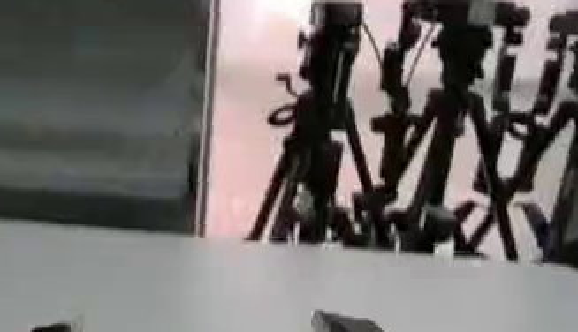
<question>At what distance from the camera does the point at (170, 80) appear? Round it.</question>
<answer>That's 4 feet.</answer>
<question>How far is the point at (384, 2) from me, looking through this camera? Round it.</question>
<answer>Somewhere near 5 feet.</answer>
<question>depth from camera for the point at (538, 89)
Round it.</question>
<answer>Depth: 5 feet.</answer>
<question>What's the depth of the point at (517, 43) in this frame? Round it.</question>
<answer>Roughly 4 feet from the viewpoint.</answer>
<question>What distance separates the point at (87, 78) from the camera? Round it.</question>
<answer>I'd estimate 4 feet.</answer>
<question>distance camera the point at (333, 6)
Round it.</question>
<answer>It's 3 feet away.</answer>
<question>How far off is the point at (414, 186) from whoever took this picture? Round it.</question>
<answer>About 4 feet.</answer>
